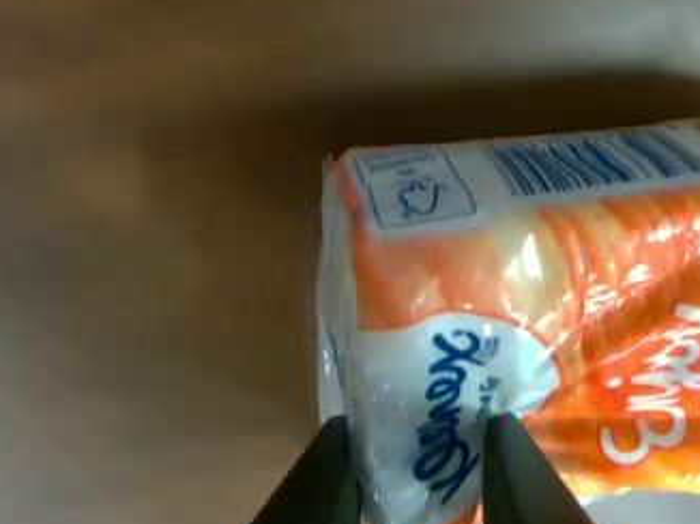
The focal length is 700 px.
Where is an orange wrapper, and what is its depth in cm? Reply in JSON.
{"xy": [623, 282], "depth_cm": 7.8}
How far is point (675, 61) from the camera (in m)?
0.100
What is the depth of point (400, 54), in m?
0.086
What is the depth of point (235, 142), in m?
0.084
